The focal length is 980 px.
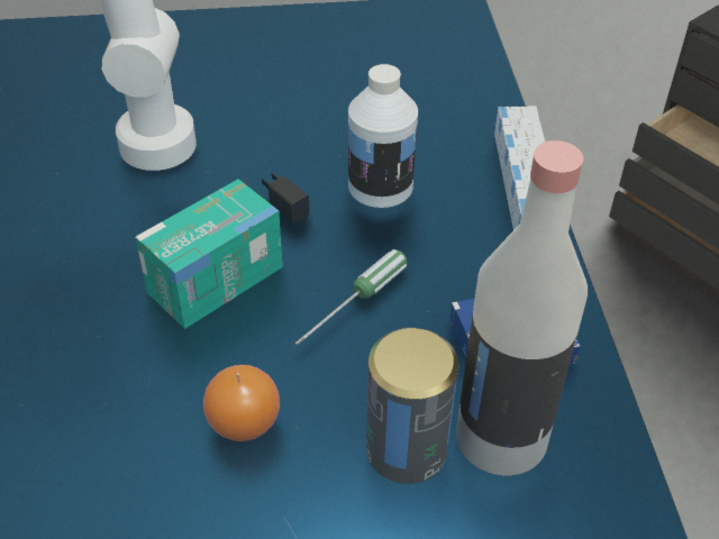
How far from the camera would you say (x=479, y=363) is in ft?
2.349

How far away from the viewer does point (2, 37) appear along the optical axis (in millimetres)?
1216

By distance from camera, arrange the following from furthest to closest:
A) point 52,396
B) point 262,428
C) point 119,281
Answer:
point 119,281 → point 52,396 → point 262,428

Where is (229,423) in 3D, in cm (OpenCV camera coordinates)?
(-10.3, 12.2, 77.6)

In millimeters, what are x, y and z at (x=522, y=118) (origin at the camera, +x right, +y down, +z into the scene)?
(174, -161, 1050)

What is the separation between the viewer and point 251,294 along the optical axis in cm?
92.4

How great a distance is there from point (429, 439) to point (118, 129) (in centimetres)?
51.0

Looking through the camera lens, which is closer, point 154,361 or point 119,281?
point 154,361

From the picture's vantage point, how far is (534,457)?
30.88 inches

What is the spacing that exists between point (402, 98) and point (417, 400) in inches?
13.95

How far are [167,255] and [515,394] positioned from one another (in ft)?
1.078

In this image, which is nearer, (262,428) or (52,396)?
(262,428)

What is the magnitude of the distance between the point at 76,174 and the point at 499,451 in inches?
21.56

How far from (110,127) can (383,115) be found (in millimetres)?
341

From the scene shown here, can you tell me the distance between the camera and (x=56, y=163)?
1.052 meters

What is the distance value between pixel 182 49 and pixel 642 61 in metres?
1.643

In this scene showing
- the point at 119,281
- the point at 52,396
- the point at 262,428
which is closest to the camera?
the point at 262,428

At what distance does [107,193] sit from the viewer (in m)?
1.020

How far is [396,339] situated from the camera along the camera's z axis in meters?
0.730

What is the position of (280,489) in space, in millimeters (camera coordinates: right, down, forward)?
(-63, 175, 781)

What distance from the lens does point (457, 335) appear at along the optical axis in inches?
34.92

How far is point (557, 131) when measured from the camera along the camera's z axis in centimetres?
231.9
